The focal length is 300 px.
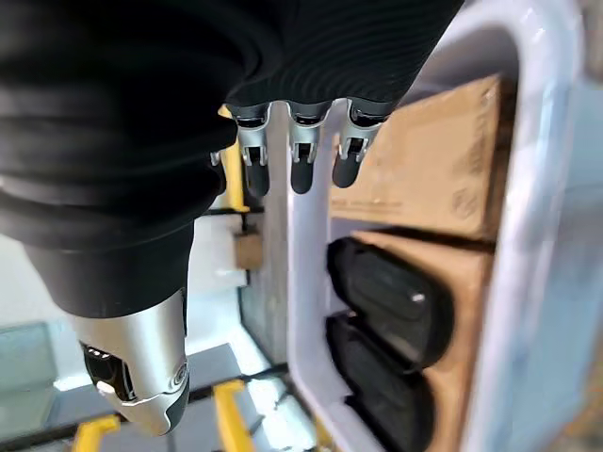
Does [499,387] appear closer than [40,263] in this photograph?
No

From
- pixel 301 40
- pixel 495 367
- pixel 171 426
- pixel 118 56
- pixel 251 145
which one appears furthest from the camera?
pixel 495 367

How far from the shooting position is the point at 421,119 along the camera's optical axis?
10.40 inches

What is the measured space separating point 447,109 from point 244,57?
0.243 meters

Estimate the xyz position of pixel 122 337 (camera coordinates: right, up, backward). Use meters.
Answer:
(-0.039, -0.023, -0.071)

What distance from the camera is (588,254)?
214 millimetres

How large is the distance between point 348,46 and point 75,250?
0.068 metres

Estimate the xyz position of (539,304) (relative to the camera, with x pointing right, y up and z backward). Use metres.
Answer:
(0.165, -0.042, -0.195)

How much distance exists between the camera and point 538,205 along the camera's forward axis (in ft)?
0.554

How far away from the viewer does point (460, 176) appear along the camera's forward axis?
242mm

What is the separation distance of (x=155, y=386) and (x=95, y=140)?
0.068 meters

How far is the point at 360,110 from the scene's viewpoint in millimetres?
121

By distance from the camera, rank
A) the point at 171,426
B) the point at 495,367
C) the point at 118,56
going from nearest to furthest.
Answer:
the point at 118,56
the point at 171,426
the point at 495,367

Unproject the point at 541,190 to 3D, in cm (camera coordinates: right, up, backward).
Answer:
(14.2, 2.8, -16.7)

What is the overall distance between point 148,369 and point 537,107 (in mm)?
217

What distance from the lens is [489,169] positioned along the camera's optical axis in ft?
0.717

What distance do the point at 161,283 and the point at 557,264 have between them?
9.65 inches

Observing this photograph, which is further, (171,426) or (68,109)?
(171,426)

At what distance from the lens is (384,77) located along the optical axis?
3.09 inches

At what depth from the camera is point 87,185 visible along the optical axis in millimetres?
47

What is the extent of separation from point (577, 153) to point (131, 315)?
0.249 metres

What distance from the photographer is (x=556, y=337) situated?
21.9cm
